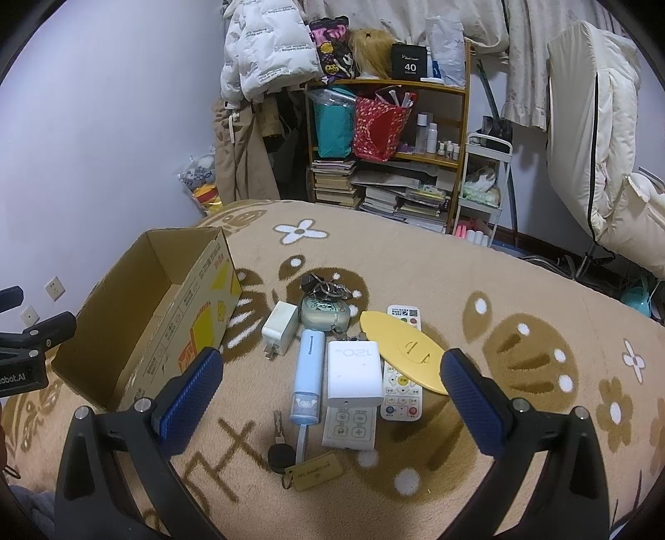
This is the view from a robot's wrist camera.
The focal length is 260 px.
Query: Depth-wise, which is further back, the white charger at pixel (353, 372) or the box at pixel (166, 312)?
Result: The white charger.
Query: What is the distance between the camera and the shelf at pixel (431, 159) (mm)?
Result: Roughly 916 mm.
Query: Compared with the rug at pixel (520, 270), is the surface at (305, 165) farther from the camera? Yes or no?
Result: Yes.
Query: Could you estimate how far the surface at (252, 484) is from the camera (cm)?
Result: Roughly 17.0 cm.
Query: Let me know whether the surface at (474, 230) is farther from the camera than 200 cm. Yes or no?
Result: No.
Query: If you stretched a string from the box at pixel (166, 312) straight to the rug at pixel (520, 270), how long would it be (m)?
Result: Roughly 0.528 m.
